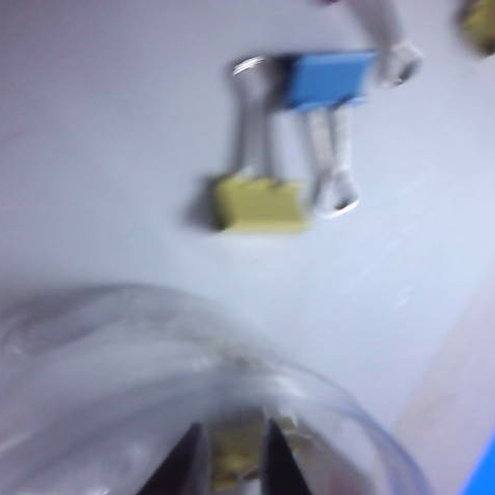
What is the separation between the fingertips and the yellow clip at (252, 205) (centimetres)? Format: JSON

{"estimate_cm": 6.2}

